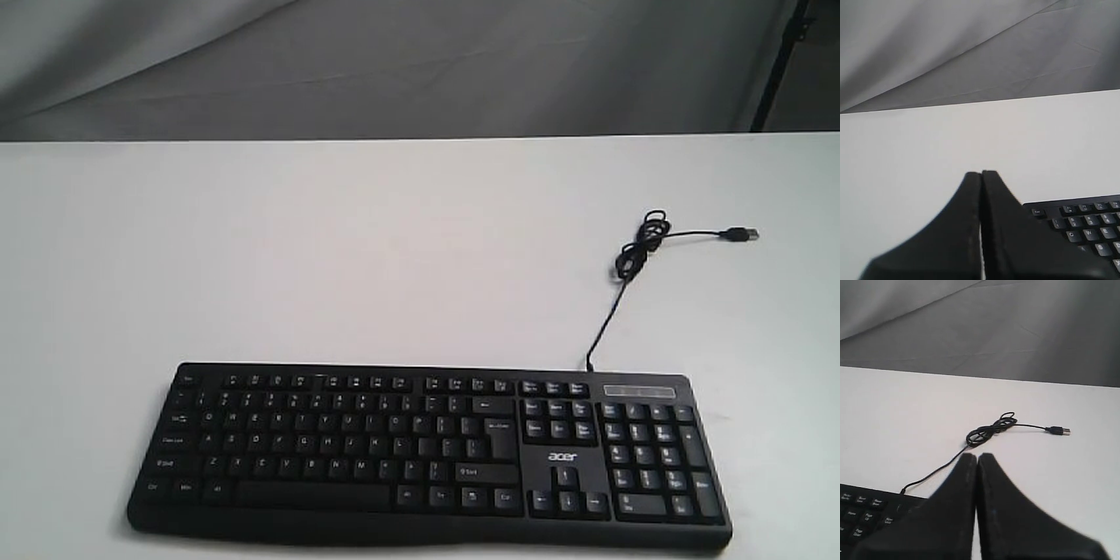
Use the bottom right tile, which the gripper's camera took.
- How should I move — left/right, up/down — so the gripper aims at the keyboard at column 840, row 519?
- 125 mm to the left and 119 mm down
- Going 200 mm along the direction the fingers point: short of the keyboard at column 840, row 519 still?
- No
